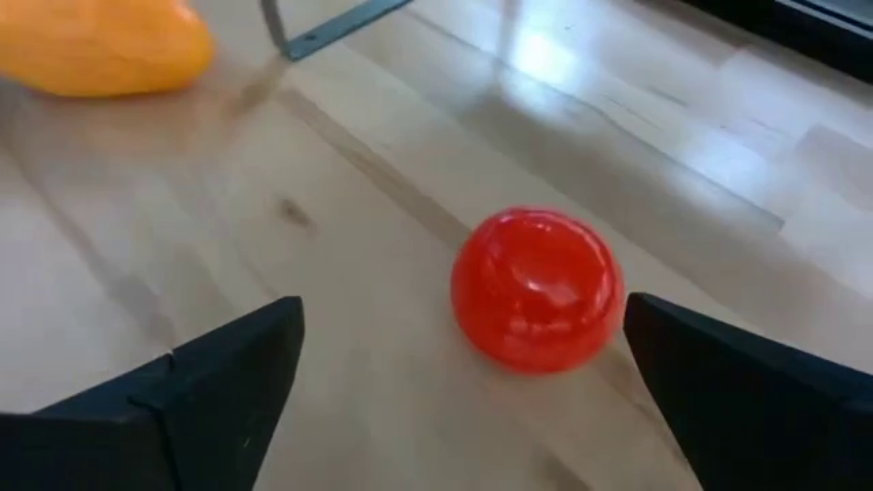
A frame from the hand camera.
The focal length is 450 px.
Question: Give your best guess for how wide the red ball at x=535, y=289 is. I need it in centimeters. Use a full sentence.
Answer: To grasp the red ball at x=535, y=289, the gripper must open about 5.3 centimeters.

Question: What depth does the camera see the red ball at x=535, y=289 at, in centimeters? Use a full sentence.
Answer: Relative to the camera, the red ball at x=535, y=289 sits at a depth of 13.0 centimeters.

